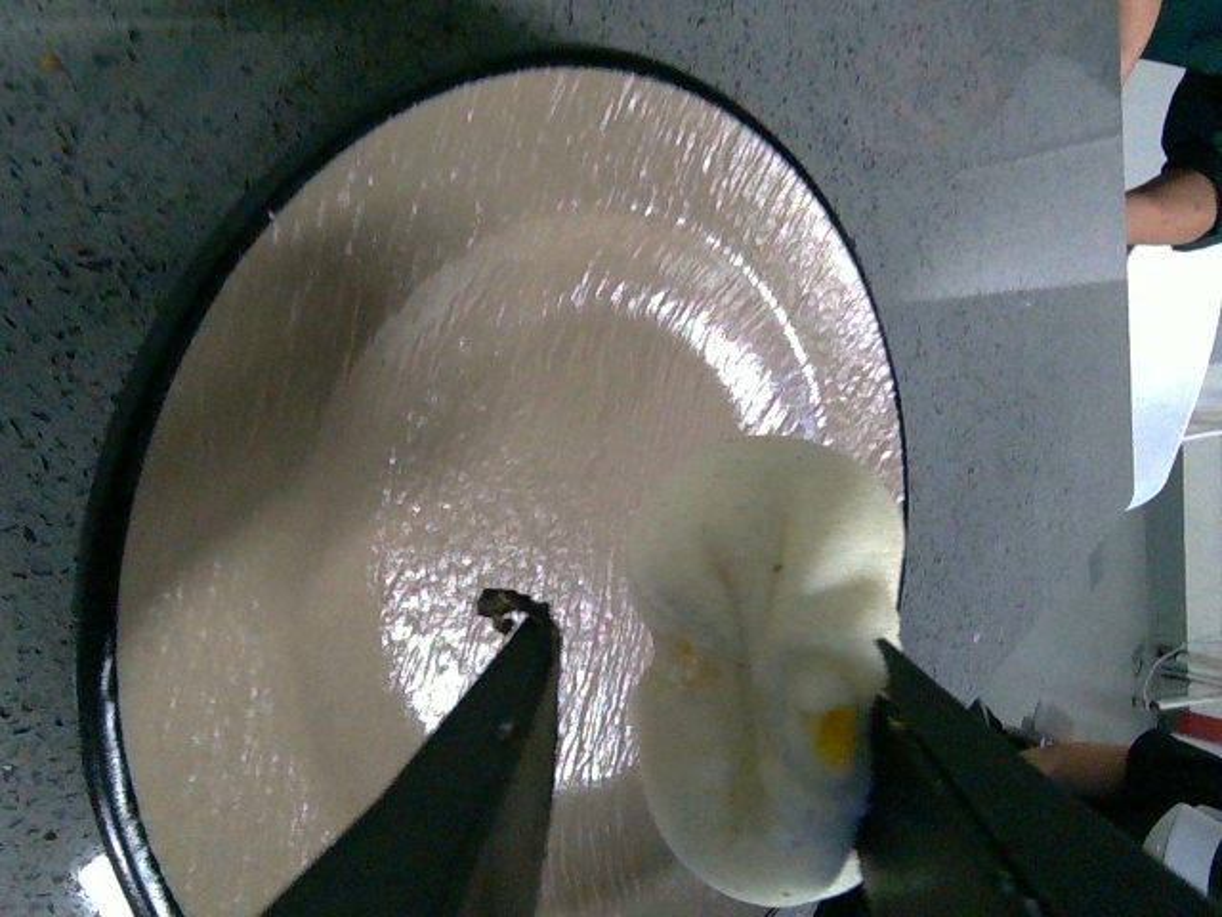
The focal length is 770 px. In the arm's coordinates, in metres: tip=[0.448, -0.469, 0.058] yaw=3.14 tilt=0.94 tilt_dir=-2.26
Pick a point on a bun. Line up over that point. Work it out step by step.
Bun: pixel (762, 671)
Going straight down, the gripper lands at: (676, 630)
Gap right in the picture: about -0.003 m
Gap up in the picture: about -0.004 m
Picture right, in the arm's axes = (cos(yaw), sin(yaw)) = (cos(3.14), sin(3.14)) = (-1.000, 0.002)
Picture up, in the arm's axes = (-sin(yaw), cos(yaw)) = (-0.002, -1.000)
Move = gap right * picture right + gap up * picture up = -0.003 * (-1.000, 0.002) + (-0.004) * (-0.002, -1.000) = (0.003, 0.004) m
Goal = tip + move = (0.448, -0.469) + (0.003, 0.004) = (0.451, -0.465) m
Distance to move = sqrt(0.003^2 + 0.004^2) = 0.005 m
Lined up already (within 0.02 m)? 0.005 < 0.02, so yes
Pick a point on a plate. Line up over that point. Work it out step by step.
Plate: pixel (382, 478)
Going straight down, the gripper lands at: (676, 630)
Gap right in the picture: about -0.011 m
Gap up in the picture: about 0.025 m
Picture right, in the arm's axes = (cos(yaw), sin(yaw)) = (cos(3.14), sin(3.14)) = (-1.000, 0.002)
Picture up, in the arm's axes = (-sin(yaw), cos(yaw)) = (-0.002, -1.000)
Move = gap right * picture right + gap up * picture up = -0.011 * (-1.000, 0.002) + 0.025 * (-0.002, -1.000) = (0.011, -0.025) m
Goal = tip + move = (0.448, -0.469) + (0.011, -0.025) = (0.459, -0.494) m
Distance to move = sqrt(0.011^2 + (-0.025)^2) = 0.027 m
Lined up already (within 0.02 m)? 0.027 >= 0.02, so no
